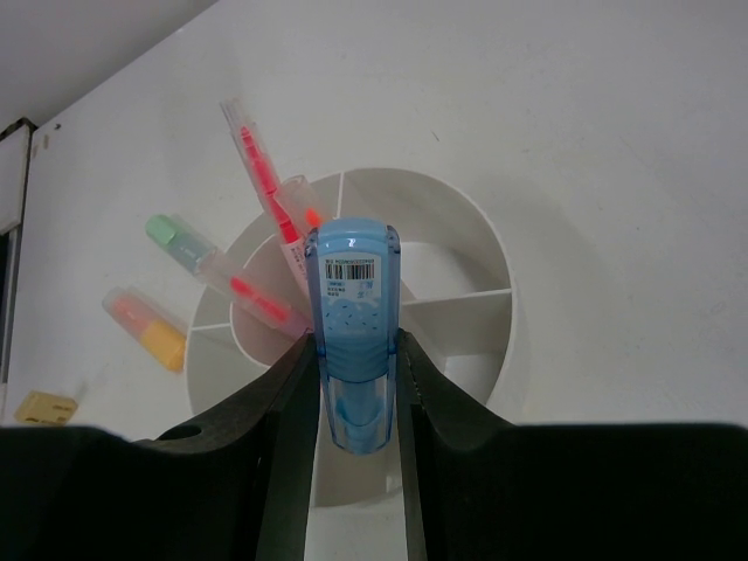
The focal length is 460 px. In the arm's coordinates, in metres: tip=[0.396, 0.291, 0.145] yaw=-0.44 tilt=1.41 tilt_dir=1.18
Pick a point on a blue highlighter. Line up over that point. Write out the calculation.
Blue highlighter: pixel (354, 316)
Going straight down, the gripper lands at: (360, 343)
Error right in the picture ≈ 0.007 m
Error up in the picture ≈ 0.000 m
Picture right, in the arm's axes = (cos(yaw), sin(yaw)) = (cos(-0.44), sin(-0.44)) = (0.905, -0.426)
Picture up, in the arm's axes = (-sin(yaw), cos(yaw)) = (0.426, 0.905)
Move = error right · picture right + error up · picture up = 0.007 · (0.905, -0.426) + 0.000 · (0.426, 0.905) = (0.006, -0.003) m
Goal = tip + move = (0.396, 0.291) + (0.006, -0.003) = (0.402, 0.288) m
Length of the move = √(0.006² + (-0.003)²) = 0.007 m
Lined up already (within 0.02 m)? 0.007 < 0.02, so yes
